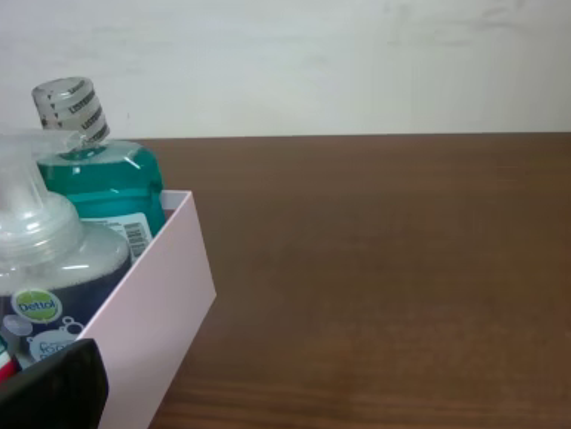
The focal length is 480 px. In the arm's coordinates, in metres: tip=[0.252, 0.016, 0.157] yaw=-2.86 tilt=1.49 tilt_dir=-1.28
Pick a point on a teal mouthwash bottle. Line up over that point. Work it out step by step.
Teal mouthwash bottle: at (107, 175)
Spot straight below the gripper: below the image
Error right in the image ≈ -0.136 m
Error up in the image ≈ 0.177 m
Image right, in the arm's axes = (cos(yaw), sin(yaw)) = (cos(-2.86), sin(-2.86)) = (-0.961, -0.278)
Image up, in the arm's axes = (-sin(yaw), cos(yaw)) = (0.278, -0.961)
Move = error right × image right + error up × image up = -0.136 × (-0.961, -0.278) + 0.177 × (0.278, -0.961) = (0.180, -0.132) m
New position = tip + move = (0.252, 0.016) + (0.180, -0.132) = (0.432, -0.116) m
Length of the move = √(0.180² + (-0.132)²) = 0.223 m
Lined up before the move (within 0.02 m)? 0.223 ≥ 0.02, so no
